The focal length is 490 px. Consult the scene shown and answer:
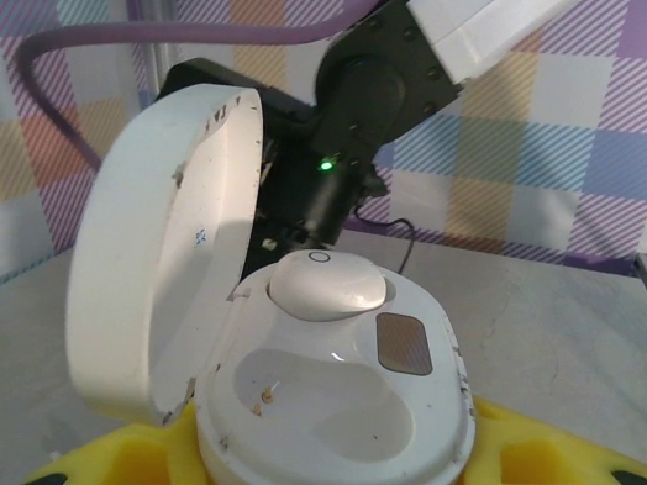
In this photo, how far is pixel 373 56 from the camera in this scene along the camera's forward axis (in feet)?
0.753

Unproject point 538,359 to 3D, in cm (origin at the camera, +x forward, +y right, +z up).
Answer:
(45.0, 20.2, -11.0)

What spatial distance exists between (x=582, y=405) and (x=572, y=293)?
194 mm

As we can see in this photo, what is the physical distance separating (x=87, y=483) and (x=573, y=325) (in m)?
0.532

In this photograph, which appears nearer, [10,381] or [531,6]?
[531,6]

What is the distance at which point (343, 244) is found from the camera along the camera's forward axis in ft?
2.181

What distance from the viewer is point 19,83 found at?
565 mm

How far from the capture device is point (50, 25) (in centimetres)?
59.3

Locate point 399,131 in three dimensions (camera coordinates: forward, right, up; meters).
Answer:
(0.247, 0.039, 0.057)

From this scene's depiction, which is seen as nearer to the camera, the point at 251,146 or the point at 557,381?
the point at 251,146

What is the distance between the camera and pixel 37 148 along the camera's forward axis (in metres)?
0.601

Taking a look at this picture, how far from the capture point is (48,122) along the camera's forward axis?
61.1cm

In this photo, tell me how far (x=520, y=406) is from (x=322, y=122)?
0.978 ft

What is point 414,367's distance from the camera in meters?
0.071

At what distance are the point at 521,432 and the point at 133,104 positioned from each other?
796mm

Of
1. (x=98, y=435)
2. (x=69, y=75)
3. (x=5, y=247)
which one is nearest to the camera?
(x=98, y=435)

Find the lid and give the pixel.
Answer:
[154, 263]

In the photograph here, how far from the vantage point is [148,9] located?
2.367 feet

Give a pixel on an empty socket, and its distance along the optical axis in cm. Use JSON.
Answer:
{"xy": [315, 397], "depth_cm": 6.4}
